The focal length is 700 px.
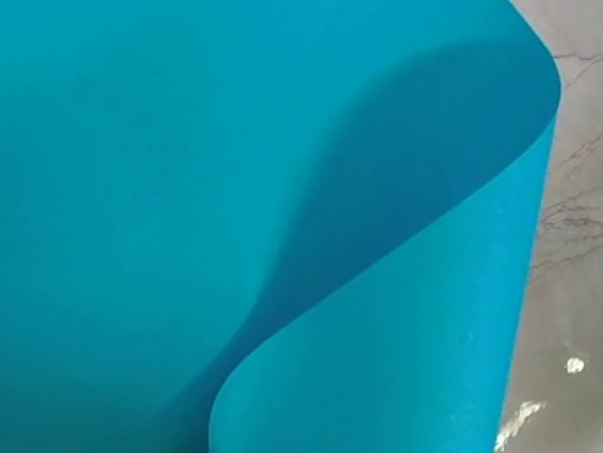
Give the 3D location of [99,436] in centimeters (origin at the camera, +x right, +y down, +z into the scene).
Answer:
(-2.5, 2.6, 8.2)

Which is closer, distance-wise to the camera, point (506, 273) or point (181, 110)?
point (181, 110)

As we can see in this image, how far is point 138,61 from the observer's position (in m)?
0.083

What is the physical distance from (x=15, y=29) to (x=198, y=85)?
2.3cm

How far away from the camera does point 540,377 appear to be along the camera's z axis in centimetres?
13.2

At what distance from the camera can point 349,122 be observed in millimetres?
101

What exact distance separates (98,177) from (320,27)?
0.039 meters

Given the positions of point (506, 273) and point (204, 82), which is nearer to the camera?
point (204, 82)

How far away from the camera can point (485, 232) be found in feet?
0.370

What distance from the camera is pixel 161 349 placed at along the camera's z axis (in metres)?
0.086

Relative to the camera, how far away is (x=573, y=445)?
139 mm

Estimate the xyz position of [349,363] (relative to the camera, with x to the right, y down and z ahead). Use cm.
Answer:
(0.7, 2.0, 10.0)

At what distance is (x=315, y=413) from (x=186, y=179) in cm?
3.8

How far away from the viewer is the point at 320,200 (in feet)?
0.323

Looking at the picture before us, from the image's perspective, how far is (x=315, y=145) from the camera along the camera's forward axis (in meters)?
0.098

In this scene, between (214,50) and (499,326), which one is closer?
(214,50)

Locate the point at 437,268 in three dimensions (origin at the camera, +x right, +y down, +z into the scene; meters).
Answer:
(0.020, 0.006, 0.108)

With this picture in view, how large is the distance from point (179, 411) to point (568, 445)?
0.278 ft

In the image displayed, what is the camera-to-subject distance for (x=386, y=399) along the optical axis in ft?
0.338

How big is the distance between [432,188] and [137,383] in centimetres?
5.3

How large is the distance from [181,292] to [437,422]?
46 millimetres
